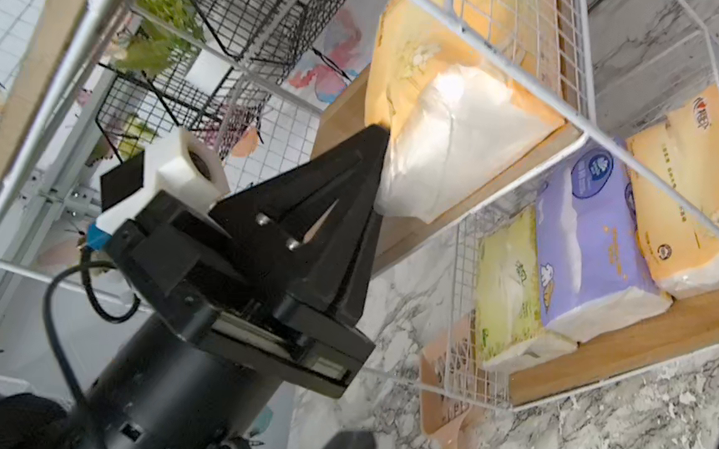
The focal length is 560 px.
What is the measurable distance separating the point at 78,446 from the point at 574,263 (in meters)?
0.319

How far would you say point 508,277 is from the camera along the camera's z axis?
504mm

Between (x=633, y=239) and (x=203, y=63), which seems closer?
(x=633, y=239)

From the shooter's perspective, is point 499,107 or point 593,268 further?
point 593,268

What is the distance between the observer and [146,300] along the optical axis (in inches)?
8.95

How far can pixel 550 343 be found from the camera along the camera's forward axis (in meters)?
0.462

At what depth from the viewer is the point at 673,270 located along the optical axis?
1.164 feet

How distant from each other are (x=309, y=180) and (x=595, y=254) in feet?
0.814

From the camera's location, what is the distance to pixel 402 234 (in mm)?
300

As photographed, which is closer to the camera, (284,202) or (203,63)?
(284,202)

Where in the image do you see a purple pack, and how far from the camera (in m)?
[589,232], 0.415 m

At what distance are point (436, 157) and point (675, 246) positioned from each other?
224 mm

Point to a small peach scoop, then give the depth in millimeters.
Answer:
(450, 431), 571 millimeters

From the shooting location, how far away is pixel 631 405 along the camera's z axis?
418 mm

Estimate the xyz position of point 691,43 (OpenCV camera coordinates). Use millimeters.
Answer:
(314, -160, 463)

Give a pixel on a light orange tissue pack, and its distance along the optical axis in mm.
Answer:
(463,58), 203 mm

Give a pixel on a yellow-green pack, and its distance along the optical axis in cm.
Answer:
(510, 284), 50.1 cm

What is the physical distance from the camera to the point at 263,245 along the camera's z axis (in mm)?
241

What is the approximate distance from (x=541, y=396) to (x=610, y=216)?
17.8 cm

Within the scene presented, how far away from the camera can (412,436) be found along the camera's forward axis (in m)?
0.659

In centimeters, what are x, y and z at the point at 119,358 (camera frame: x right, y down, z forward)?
(-7.9, 4.2, 24.1)
